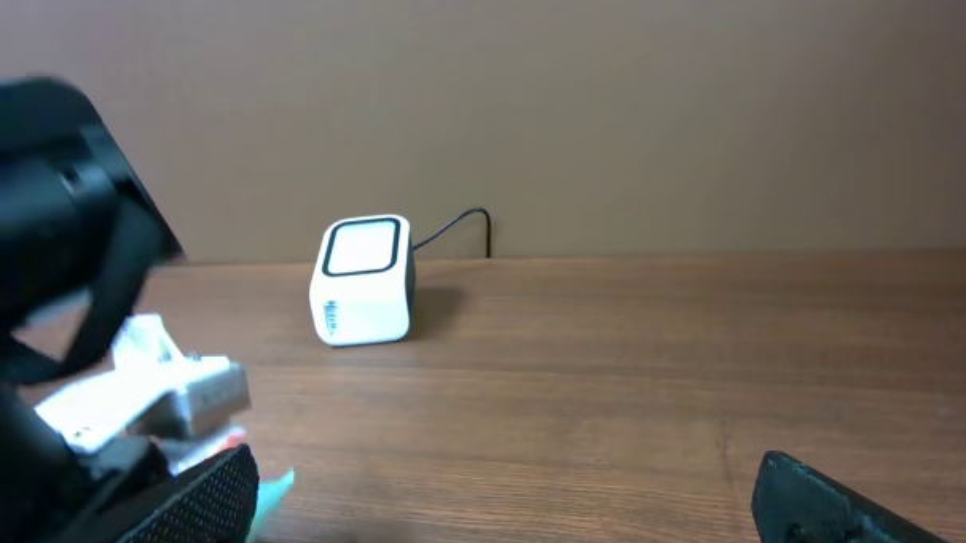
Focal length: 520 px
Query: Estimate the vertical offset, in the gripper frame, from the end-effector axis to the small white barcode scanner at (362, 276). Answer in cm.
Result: down: 11.8 cm
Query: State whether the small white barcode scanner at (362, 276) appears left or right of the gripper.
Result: left
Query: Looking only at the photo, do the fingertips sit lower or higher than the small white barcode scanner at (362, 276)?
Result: lower
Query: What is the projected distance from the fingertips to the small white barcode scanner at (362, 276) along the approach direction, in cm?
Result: 36.2 cm
